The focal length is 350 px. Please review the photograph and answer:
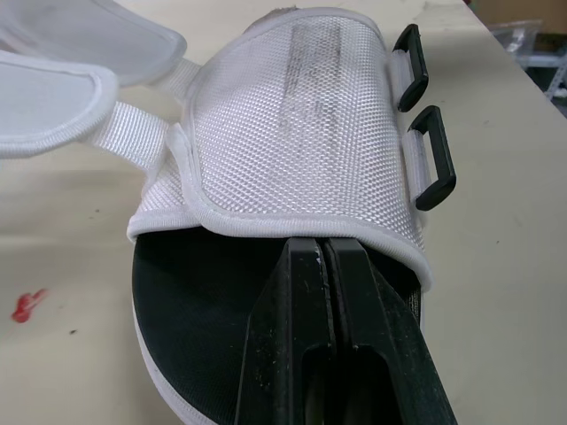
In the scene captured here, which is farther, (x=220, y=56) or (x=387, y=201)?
(x=220, y=56)

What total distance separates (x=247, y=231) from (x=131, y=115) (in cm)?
7.2

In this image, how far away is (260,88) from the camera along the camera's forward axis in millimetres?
121

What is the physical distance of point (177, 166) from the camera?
124mm

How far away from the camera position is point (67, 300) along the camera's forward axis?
136mm

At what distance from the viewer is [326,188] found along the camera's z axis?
0.318 ft

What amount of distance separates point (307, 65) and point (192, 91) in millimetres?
47

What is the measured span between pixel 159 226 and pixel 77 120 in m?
0.046

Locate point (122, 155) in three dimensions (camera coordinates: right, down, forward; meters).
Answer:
(-0.059, -0.021, 0.127)

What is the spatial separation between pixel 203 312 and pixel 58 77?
0.098 metres

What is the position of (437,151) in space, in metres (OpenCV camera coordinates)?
(0.047, -0.019, 0.107)

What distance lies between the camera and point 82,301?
5.34 inches

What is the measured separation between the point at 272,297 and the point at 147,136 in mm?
91

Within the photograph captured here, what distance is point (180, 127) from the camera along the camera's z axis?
129 millimetres

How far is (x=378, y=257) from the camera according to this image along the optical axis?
0.100 meters

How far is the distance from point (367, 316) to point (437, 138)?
2.89 inches

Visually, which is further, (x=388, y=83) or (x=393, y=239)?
(x=388, y=83)

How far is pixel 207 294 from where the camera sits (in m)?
0.105

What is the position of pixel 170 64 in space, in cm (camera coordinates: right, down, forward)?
(-5.0, -6.6, 15.4)

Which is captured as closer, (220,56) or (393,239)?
(393,239)

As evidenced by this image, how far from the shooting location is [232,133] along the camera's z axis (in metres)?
0.114
